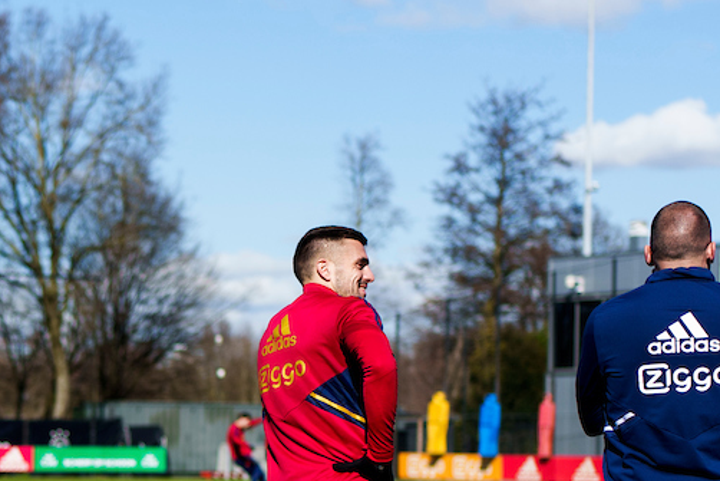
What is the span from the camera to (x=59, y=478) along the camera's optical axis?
43.7 metres

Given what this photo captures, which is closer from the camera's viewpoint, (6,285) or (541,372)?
(6,285)

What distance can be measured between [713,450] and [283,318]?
55.4 inches

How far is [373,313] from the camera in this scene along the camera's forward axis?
506 cm

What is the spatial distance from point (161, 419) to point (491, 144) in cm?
1607

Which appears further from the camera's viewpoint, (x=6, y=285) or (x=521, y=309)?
(x=521, y=309)

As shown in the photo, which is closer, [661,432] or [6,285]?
[661,432]

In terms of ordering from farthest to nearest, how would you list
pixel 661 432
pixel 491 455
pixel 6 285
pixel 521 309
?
1. pixel 521 309
2. pixel 6 285
3. pixel 491 455
4. pixel 661 432

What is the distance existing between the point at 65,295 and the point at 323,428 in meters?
48.4

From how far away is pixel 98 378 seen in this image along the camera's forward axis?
6005 cm

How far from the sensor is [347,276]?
205 inches

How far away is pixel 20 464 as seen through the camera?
45.0 metres

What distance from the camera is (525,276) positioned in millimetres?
61980

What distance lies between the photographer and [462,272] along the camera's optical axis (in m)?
60.7

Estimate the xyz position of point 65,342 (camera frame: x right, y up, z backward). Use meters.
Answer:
(-9.98, -3.47, -56.38)

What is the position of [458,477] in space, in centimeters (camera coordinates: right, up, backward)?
(262, -631, -4379)

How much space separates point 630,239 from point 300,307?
52486mm

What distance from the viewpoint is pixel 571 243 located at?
63632mm

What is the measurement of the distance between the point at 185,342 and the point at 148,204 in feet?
23.7

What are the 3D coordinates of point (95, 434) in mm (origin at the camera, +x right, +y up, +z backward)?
(-7968, -5837, -49879)

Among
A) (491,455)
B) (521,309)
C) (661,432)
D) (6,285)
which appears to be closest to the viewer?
(661,432)

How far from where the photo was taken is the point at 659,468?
4.71 m

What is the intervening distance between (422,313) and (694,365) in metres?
55.5
